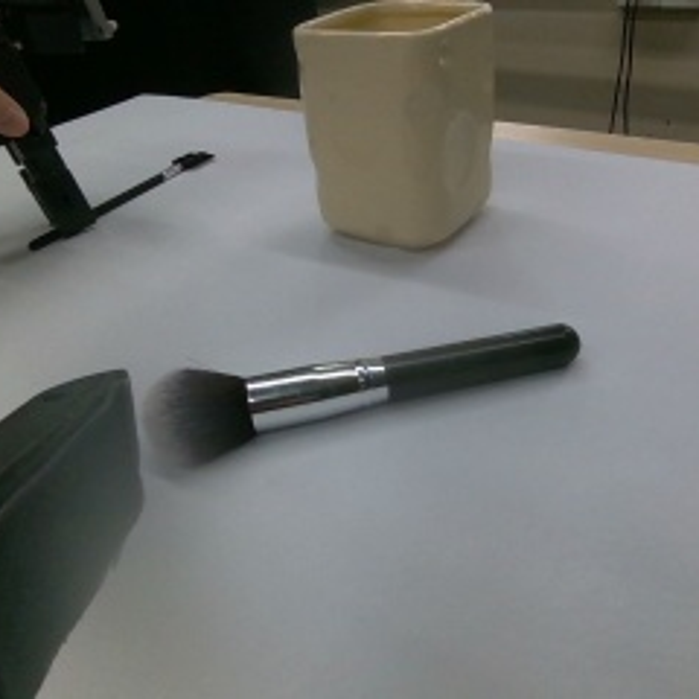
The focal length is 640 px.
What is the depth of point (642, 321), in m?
0.27
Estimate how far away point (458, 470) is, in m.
0.21
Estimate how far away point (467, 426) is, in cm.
22.9
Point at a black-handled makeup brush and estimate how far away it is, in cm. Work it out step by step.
Position in the image: (208, 409)
Edges: (147, 422), (529, 375)
Size in the image = sqrt((529 - 147)^2 + (422 - 375)^2) = 385 px
Actual size ≈ 14.3 cm
Depth = focal length * actual size / size in the image = 640 * 14.3 / 385 = 23.8 cm
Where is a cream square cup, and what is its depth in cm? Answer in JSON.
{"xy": [394, 56], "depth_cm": 27.6}
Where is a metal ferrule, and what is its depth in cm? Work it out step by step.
Position in the image: (304, 394)
Edges: (248, 405), (383, 378)
Size in the image = sqrt((383 - 248)^2 + (405 - 378)^2) = 138 px
Actual size ≈ 4.9 cm
Depth = focal length * actual size / size in the image = 640 * 4.9 / 138 = 22.7 cm
